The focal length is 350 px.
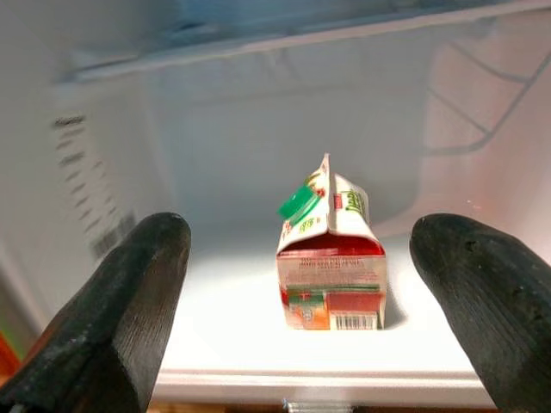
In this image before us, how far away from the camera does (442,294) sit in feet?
0.28

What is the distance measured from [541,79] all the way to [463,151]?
9.9cm

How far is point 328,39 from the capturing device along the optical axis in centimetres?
23.5

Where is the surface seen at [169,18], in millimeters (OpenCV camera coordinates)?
(-124, -218, 416)

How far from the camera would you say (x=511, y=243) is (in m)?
0.07

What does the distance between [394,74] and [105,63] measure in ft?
0.84

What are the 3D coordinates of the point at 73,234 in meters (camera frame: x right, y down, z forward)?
(-0.148, 0.025, 0.258)

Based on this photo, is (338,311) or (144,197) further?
(144,197)

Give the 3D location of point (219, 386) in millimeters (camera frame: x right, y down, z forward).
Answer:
(-37, 128, 239)

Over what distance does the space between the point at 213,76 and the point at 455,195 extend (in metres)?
0.27

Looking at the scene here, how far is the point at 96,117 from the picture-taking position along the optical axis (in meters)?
0.28

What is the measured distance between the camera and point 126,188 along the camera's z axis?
31.9 cm

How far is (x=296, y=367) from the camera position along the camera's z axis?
22.8 centimetres

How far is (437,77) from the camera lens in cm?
31.5

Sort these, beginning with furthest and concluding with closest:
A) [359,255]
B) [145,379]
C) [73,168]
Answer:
[73,168], [359,255], [145,379]

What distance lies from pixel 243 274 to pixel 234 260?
2.5 cm

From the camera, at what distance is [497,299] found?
6.7cm

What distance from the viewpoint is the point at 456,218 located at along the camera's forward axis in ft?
0.28

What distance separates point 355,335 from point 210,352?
10.3cm

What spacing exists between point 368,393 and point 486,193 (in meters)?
0.22

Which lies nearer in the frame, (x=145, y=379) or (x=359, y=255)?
(x=145, y=379)

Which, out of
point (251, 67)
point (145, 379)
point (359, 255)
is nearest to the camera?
point (145, 379)
